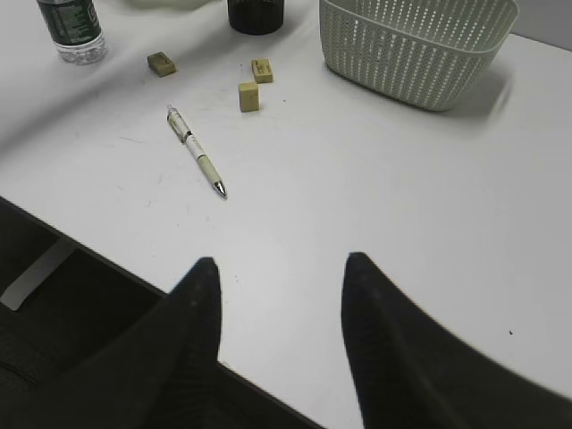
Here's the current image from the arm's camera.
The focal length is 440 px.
Forward gap along the gripper's axis between gripper tips and the white pen at (197,150)? Answer in a sentence. The along-axis distance from the fingertips to the white pen at (197,150) works out to 0.333 m.
Left or right of the claw is the white pen at (197,150)? Answer in a sentence. To bring the tool in line with the white pen at (197,150), nudge it left.
